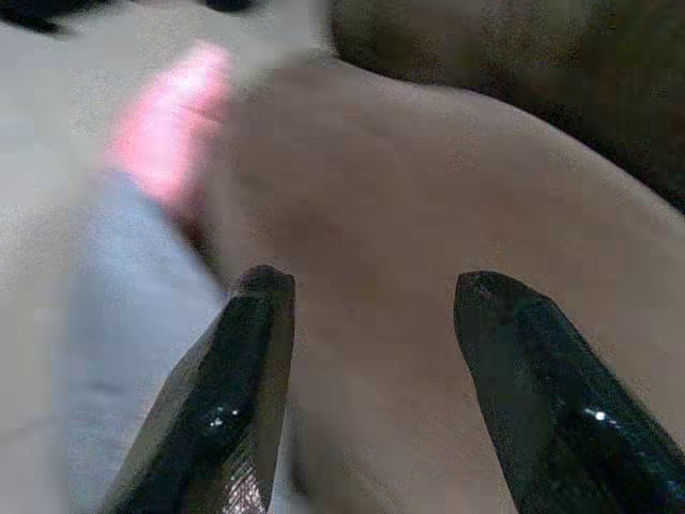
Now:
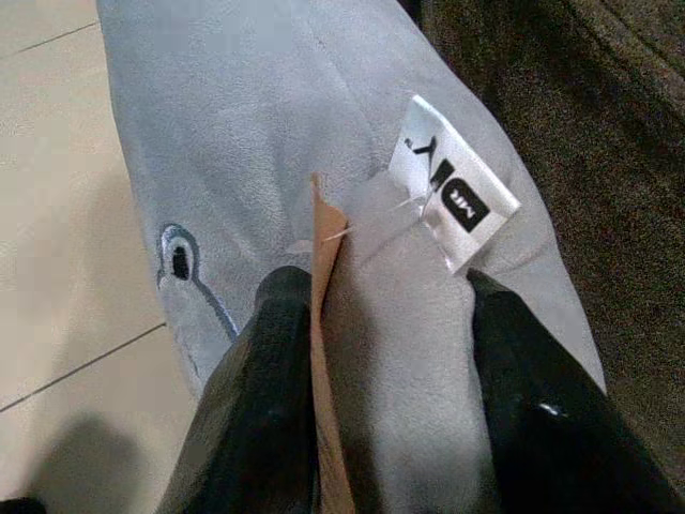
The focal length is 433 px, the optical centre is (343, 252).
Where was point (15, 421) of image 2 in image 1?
out of view
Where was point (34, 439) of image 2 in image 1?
out of view
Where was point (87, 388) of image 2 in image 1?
out of view
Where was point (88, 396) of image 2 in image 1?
out of view
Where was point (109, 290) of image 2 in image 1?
out of view
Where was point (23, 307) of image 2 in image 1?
out of view
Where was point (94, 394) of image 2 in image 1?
out of view
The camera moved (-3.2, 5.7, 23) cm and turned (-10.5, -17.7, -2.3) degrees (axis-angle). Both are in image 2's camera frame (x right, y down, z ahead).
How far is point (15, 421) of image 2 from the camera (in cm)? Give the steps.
Match in image 1: out of view, so can't triangulate
Depth ≈ 42.2 cm
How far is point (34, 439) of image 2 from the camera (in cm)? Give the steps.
Match in image 1: out of view, so can't triangulate
Depth ≈ 41.5 cm
